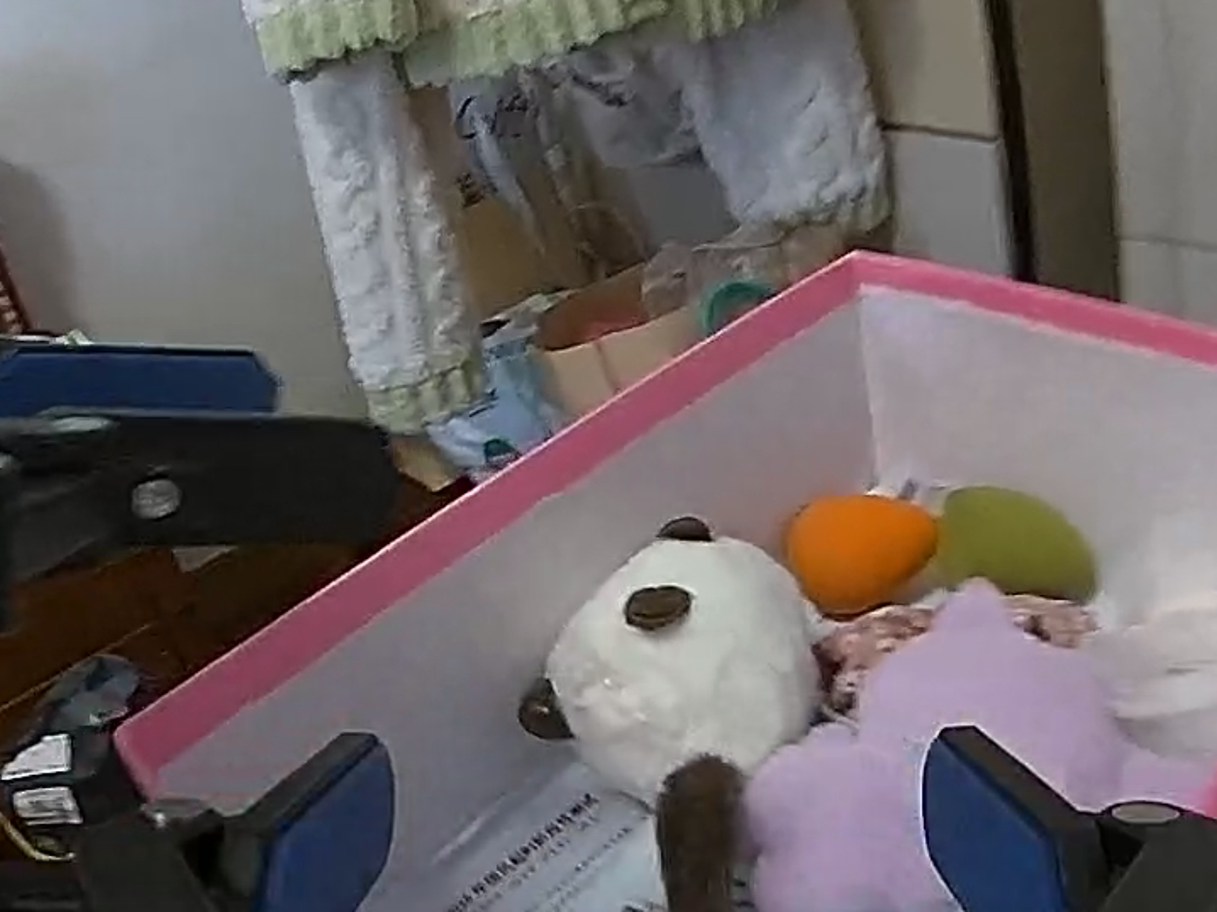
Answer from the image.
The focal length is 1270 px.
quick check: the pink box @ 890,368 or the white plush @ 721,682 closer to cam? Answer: the white plush
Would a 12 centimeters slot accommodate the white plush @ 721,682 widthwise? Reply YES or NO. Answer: YES
